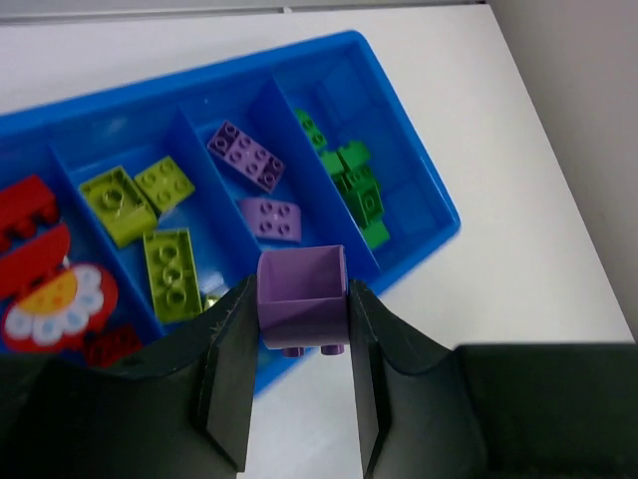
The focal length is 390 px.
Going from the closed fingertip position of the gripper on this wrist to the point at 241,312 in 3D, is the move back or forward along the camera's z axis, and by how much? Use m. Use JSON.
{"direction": "back", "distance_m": 0.039}

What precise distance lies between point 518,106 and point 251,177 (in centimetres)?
48.5

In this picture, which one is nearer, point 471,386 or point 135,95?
point 471,386

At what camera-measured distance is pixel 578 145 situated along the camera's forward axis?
643 millimetres

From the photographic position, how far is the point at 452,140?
1.647 ft

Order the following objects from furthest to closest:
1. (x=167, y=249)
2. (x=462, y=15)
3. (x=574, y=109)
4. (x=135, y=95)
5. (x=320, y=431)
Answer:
(x=574, y=109), (x=462, y=15), (x=320, y=431), (x=167, y=249), (x=135, y=95)

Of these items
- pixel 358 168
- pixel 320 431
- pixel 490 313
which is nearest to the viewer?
pixel 320 431

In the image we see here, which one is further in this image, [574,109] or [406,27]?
[574,109]

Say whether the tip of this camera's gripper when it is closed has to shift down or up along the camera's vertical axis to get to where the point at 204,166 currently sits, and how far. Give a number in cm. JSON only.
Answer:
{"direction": "up", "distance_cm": 7.1}

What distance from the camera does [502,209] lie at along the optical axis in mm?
525

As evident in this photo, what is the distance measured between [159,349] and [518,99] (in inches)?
26.46

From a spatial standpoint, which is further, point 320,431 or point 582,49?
point 582,49

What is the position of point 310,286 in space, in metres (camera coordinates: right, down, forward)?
(-0.004, 0.017, 0.144)

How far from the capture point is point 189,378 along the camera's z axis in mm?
67

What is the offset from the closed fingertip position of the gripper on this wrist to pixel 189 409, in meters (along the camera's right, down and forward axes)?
(-0.016, 0.011, -0.082)

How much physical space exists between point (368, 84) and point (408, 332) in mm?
300

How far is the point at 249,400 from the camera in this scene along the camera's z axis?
0.387ft

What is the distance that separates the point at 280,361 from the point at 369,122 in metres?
0.232

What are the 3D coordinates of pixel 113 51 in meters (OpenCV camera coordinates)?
(-0.169, -0.152, 0.312)

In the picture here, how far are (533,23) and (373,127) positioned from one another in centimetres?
47.2

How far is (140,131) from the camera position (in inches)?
10.68

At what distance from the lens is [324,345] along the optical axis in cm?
14.6

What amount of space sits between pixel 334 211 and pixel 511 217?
1.055 feet

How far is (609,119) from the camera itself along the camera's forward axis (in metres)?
0.599

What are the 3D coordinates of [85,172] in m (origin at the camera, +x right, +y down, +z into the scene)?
(-0.170, -0.048, 0.277)

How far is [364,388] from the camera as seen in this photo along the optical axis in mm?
97

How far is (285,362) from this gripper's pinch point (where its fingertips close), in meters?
0.110
